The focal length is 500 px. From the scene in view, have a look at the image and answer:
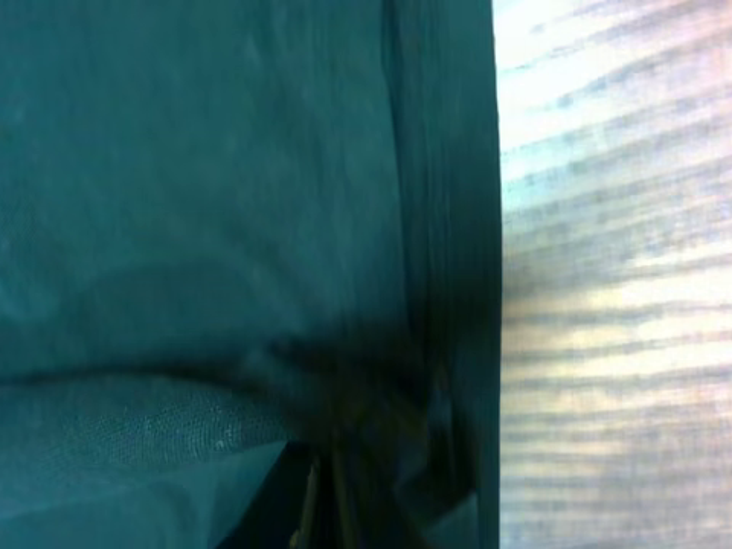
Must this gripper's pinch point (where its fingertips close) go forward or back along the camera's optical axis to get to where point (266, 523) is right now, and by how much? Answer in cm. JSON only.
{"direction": "back", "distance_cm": 3.7}

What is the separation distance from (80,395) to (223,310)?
5.8 centimetres

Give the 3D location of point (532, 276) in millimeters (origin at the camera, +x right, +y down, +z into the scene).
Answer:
(45, 1, 139)

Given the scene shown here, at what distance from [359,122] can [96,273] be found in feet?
0.313

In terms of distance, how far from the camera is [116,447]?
0.499 feet

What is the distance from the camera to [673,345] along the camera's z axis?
13.6 centimetres

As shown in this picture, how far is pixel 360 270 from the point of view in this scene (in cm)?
14.0

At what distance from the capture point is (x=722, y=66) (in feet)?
0.431

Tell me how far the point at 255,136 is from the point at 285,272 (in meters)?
0.041

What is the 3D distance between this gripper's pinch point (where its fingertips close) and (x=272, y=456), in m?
0.062

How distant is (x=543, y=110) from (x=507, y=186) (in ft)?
0.072

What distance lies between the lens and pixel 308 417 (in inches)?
5.79

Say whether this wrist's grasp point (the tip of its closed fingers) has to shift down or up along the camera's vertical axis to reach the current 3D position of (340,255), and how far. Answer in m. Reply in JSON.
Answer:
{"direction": "up", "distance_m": 0.040}

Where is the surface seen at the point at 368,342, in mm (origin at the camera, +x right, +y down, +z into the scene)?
(0, 19, 142)

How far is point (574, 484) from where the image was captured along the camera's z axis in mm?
141

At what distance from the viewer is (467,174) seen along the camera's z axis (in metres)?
0.137

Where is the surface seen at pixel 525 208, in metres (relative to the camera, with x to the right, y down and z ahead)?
(0.043, -0.018, 0.138)

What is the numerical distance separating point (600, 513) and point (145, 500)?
0.136m

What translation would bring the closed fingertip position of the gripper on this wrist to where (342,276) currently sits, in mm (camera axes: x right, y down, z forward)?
(1, -34, 47)

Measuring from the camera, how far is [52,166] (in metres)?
0.151

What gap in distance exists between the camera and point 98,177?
150 mm

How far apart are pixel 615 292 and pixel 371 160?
0.244ft
